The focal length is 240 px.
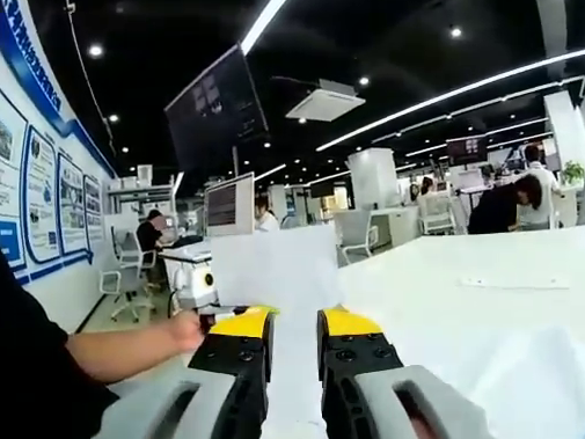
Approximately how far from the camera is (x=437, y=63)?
256.5cm

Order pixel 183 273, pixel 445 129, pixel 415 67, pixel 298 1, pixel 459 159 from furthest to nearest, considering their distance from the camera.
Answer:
1. pixel 445 129
2. pixel 415 67
3. pixel 459 159
4. pixel 298 1
5. pixel 183 273

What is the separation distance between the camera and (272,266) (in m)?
0.374

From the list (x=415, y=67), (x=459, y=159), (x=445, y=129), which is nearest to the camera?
(x=459, y=159)

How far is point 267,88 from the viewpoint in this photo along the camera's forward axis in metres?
3.213

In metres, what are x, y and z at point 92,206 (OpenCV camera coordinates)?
(-3.051, -0.123, 2.781)

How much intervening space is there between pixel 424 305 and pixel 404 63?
3533 mm

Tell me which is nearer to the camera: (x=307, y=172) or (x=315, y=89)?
(x=315, y=89)

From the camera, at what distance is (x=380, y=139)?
5.039m

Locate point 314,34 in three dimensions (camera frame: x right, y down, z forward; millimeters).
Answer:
(245, -2070, 2148)

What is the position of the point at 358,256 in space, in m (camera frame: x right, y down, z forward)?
(0.684, 0.392, 2.455)

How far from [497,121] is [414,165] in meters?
2.841

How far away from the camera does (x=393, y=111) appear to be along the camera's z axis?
13.738 feet

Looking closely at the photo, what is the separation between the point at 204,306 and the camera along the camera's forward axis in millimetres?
374

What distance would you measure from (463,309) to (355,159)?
4.827 m

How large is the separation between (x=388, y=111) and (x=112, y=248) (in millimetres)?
5897

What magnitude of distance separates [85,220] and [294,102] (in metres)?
3.547

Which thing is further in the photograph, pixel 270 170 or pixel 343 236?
pixel 270 170

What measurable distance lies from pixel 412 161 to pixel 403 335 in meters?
5.617

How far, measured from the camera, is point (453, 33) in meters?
1.586

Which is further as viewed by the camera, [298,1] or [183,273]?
[298,1]

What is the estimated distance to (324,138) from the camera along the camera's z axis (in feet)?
17.010

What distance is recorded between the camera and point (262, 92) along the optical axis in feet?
10.791
